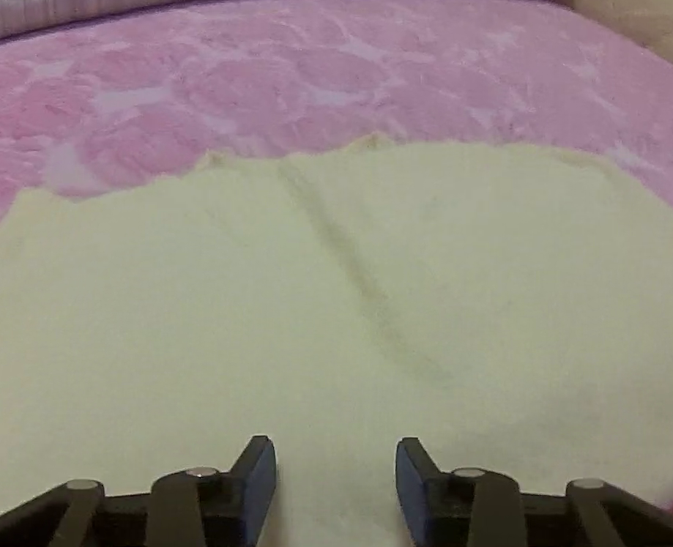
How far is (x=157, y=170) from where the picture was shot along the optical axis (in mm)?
379

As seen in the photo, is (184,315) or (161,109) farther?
(161,109)

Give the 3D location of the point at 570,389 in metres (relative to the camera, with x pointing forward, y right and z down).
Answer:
(0.214, 0.100, 0.048)

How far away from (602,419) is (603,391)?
16 millimetres

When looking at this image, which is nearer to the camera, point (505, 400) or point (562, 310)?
point (505, 400)

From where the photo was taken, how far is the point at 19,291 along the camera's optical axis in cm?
23.6

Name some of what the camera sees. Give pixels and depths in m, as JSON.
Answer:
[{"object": "cream garment", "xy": [349, 304], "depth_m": 0.238}]

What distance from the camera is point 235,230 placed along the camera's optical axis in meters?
0.28

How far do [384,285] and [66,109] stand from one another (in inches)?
14.50

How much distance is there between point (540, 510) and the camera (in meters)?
0.09

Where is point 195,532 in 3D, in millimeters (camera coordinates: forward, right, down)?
(77, -22, 40)

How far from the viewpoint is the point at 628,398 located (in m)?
0.22

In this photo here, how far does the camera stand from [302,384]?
0.20 metres

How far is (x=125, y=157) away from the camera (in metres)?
0.39

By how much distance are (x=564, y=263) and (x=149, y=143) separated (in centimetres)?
31.6

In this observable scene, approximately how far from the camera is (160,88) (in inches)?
19.04

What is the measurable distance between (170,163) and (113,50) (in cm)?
27.9

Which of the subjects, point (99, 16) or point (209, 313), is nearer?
point (209, 313)
